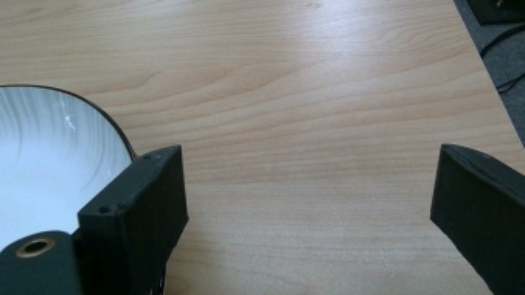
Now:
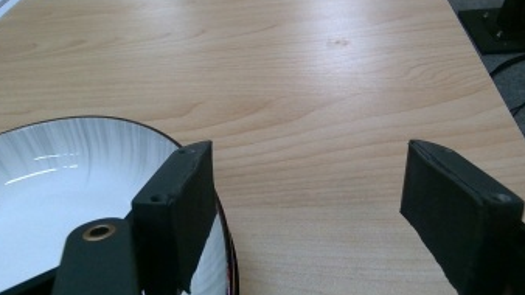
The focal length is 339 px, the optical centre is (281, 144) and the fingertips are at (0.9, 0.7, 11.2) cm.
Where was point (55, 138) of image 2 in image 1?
out of view
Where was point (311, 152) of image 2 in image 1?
[271, 123]
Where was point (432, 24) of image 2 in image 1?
out of view
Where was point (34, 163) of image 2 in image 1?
out of view
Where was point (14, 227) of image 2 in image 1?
out of view
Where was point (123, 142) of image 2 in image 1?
[54, 113]
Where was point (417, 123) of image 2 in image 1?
[388, 90]
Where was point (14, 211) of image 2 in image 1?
out of view
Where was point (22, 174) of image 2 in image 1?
out of view
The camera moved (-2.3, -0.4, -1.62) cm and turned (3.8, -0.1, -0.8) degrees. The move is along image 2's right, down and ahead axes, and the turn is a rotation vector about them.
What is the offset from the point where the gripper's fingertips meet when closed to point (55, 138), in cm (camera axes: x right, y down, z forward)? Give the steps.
Match in image 1: out of view, so can't triangulate
Estimated depth ≈ 16.9 cm
Right of the camera = (x − centre x) × depth / focal length = (55 − 281) × 16.9 / 339 = -11.3 cm
Down from the camera = (y − centre y) × depth / focal length = (138 − 144) × 16.9 / 339 = -0.3 cm
From the fingertips = (right, down, depth) − fingertips = (-11.3, -0.3, 16.9) − (0.9, 0.7, 11.2) = (-12.2, -1.0, 5.7) cm
Between the fingers? no
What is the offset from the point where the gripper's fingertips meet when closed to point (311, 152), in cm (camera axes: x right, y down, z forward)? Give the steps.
Match in image 1: (271, 123)
Lens distortion: small
Corrected for the turn = (271, 123) rotated by (-3.8, 0.1, 0.8) degrees = (272, 145)
Shift in x = 272 − 311 = -39 px
Pixels from centre = 272 − 281 = -9 px
Depth = (focal length × move right − pixels from centre × move ahead) / shift = (339 × (-2.3) − (-9) × (-1.62)) / (-39) = (-779.7 − 14.58) / (-39) = -794.28 / (-39) = 20.4 cm
Right of the camera = (x − centre x) × depth / focal length = (311 − 281) × 20.4 / 339 = 1.8 cm
Down from the camera = (y − centre y) × depth / focal length = (152 − 144) × 20.4 / 339 = 0.5 cm
From the fingertips = (right, down, depth) − fingertips = (1.8, 0.5, 20.4) − (0.9, 0.7, 11.2) = (0.9, -0.2, 9.2) cm
Between the fingers? no
